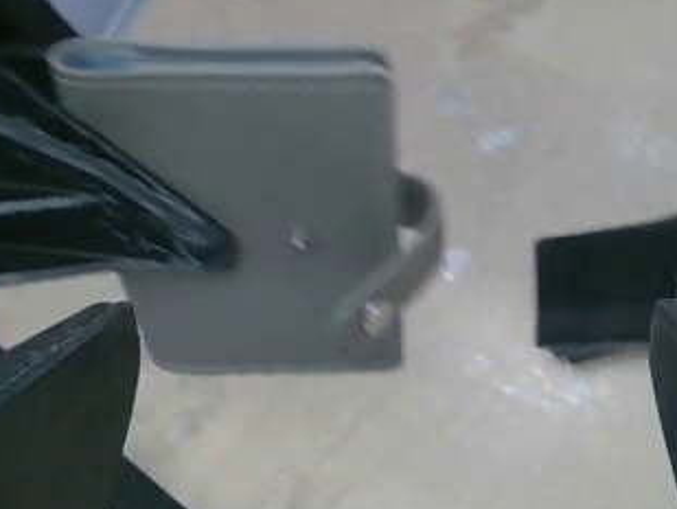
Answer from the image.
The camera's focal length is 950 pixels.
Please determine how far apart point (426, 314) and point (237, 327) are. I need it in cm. It's about 24 centimetres.
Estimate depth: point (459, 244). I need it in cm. The camera is 49 centimetres from point (459, 244).
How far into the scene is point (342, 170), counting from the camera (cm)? That's 22 centimetres.
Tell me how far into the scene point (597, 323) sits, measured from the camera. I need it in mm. Around 420 millimetres.
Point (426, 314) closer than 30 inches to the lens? Yes
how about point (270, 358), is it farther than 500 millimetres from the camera No
